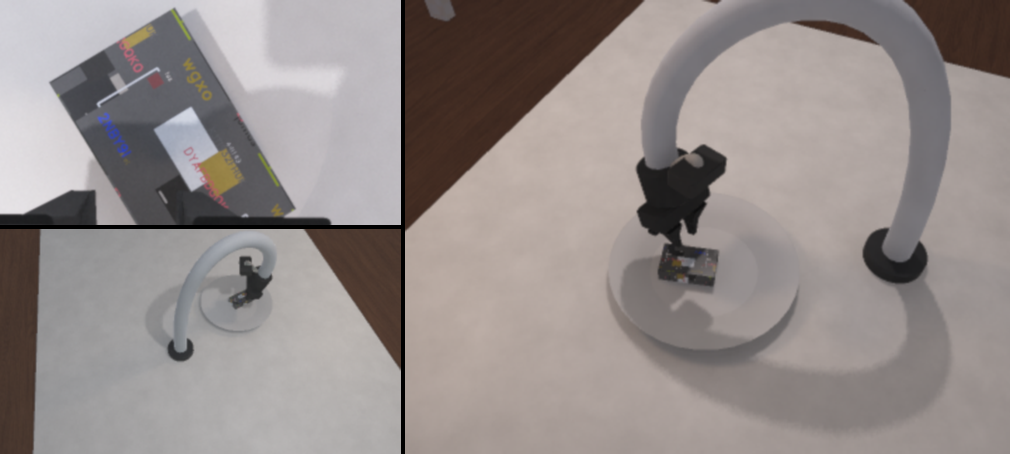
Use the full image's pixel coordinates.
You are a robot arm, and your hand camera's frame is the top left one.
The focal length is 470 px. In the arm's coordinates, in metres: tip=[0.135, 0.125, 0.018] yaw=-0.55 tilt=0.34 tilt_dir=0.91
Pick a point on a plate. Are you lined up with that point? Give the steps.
Plate: at (254, 17)
Where the gripper would land: (137, 198)
Gap right in the image ≈ 0.044 m
Gap up in the image ≈ 0.067 m
Image right, in the arm's axes = (cos(yaw), sin(yaw)) = (cos(-0.55), sin(-0.55)) = (0.853, -0.523)
Image up, in the arm's axes = (-sin(yaw), cos(yaw)) = (0.523, 0.853)
Move = gap right · image right + gap up · image up = 0.044 · (0.853, -0.523) + 0.067 · (0.523, 0.853) = (0.073, 0.034) m
Goal = tip + move = (0.135, 0.125) + (0.073, 0.034) = (0.208, 0.159) m
Distance to move = √(0.073² + 0.034²) = 0.081 m
Lined up (within 0.02 m)? 0.081 ≥ 0.02, so no
